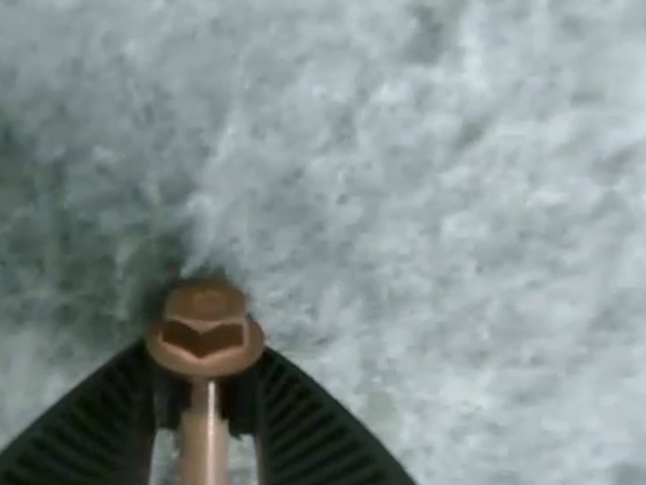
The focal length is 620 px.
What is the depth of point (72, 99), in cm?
9.7
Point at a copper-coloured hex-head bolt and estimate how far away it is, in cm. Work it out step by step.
Location: (208, 337)
Endpoints: (152, 329), (262, 329)
Apparent size = 262 - 152 = 110 px
Physical size ≈ 1.9 cm
Depth = focal length · physical size / apparent size = 620 · 1.9 / 110 = 10.7 cm
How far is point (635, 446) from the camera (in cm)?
12.3
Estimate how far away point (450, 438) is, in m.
0.12
